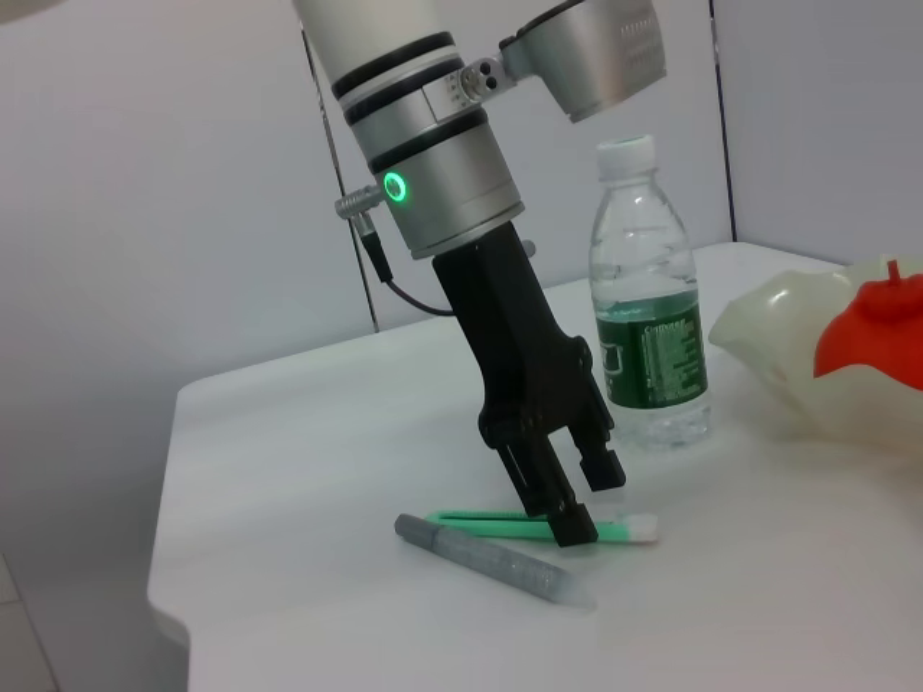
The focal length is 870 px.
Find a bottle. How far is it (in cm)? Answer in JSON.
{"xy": [642, 265], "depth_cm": 48.0}
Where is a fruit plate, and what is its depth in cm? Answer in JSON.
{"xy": [770, 327], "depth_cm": 56.9}
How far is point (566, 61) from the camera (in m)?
0.330
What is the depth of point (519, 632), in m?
0.378
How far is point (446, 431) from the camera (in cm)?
60.2
